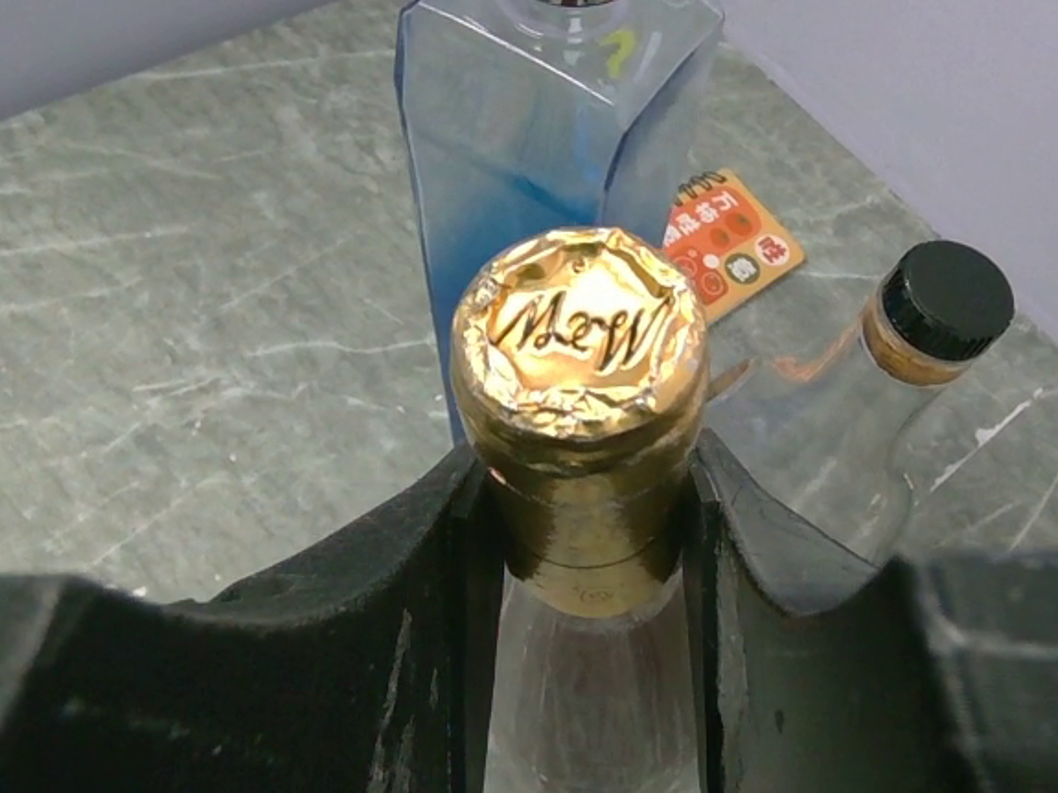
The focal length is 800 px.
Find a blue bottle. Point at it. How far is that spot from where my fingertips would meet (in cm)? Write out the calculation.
Where the fingertips would meet: pixel (602, 448), depth ≈ 14.9 cm
Blue bottle: pixel (556, 39), depth ≈ 16.9 cm
Forward = object depth − fingertip depth = 16.9 − 14.9 = 2.0 cm
Right of the fingertips ≈ -1.0 cm
Down from the fingertips ≈ -8.4 cm
Distance = √(forward² + right² + down²) = √(2.0² + (-1.0)² + (-8.4)²) = 8.7 cm
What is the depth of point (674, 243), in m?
0.48
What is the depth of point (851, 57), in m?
0.52
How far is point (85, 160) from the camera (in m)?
0.47
